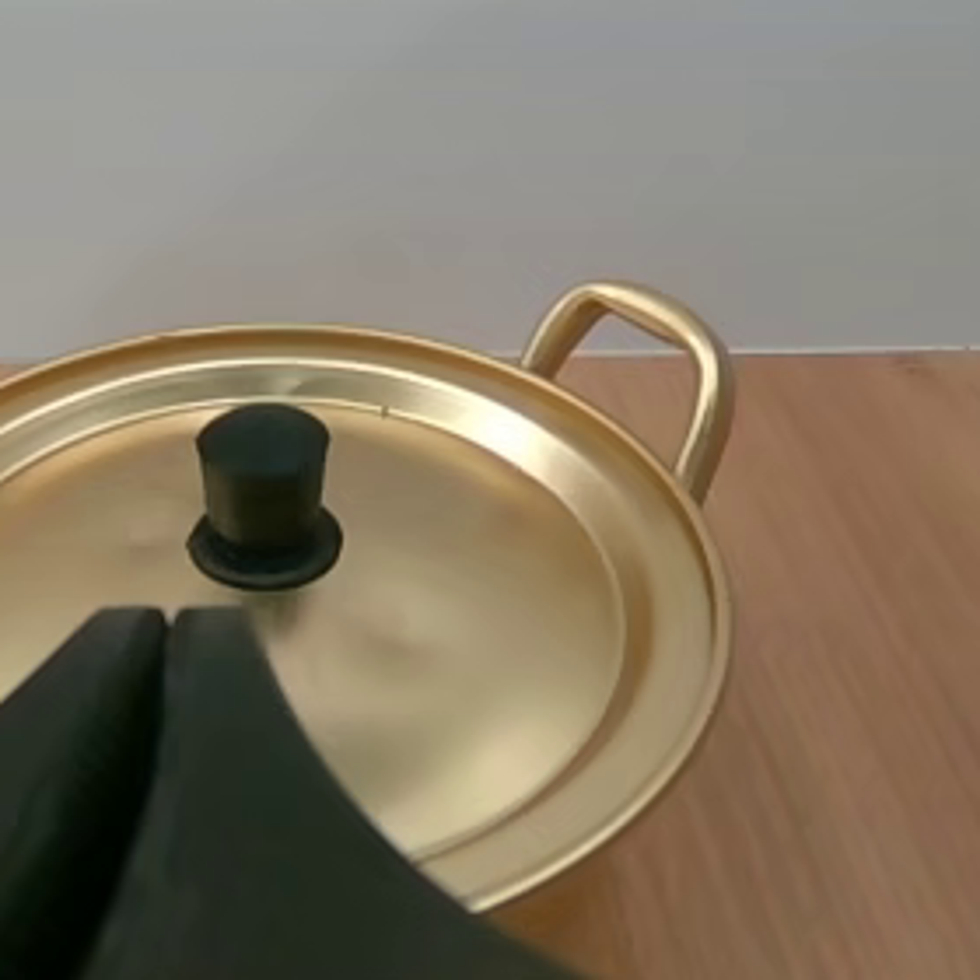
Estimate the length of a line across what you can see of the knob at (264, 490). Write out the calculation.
Physical size ≈ 3.2 cm
Opposite edges: (264, 404), (264, 589)
Apparent size = 589 − 404 = 185 px
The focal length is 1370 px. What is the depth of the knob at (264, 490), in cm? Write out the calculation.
Depth = focal length × physical size / apparent size = 1370 × 3.2 / 185 = 23.7 cm
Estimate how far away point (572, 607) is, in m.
0.238
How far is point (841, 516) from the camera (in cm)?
37.2
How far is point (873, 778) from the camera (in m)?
0.291
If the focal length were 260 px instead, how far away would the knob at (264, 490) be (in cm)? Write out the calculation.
Depth = focal length × physical size / apparent size = 260 × 3.2 / 185 = 4.5 cm
